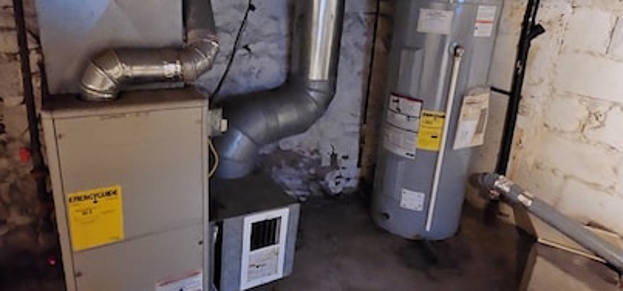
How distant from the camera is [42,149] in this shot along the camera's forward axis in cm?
163

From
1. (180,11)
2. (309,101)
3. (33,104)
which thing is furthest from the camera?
(309,101)

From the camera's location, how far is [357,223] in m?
2.22

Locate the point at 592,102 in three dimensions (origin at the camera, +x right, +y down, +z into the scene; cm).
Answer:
(121, -19, 182)

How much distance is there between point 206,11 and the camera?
4.59 ft

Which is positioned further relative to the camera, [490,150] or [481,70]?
[490,150]

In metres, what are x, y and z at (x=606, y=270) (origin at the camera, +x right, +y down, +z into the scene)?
(1.11, 0.47, 1.63)

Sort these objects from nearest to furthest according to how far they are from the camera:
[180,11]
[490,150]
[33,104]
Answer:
[180,11] < [33,104] < [490,150]

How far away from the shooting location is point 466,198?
2.43 meters

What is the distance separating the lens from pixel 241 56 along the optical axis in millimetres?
1939

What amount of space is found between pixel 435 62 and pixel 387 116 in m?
0.34

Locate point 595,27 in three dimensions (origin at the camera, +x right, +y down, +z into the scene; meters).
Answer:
(1.19, -0.50, 1.76)

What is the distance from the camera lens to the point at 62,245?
3.75 feet

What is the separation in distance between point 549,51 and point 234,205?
1.58 meters

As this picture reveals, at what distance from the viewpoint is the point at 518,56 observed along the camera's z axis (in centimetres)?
203

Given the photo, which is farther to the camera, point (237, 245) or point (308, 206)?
point (308, 206)

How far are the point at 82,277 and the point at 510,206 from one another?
197 cm

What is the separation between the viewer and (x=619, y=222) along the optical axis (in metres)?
1.81

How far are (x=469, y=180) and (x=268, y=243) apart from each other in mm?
1307

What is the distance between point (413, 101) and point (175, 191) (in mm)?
1110

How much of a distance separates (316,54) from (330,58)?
0.07 m

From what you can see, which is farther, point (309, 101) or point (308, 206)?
point (308, 206)

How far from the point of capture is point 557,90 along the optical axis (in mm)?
1944
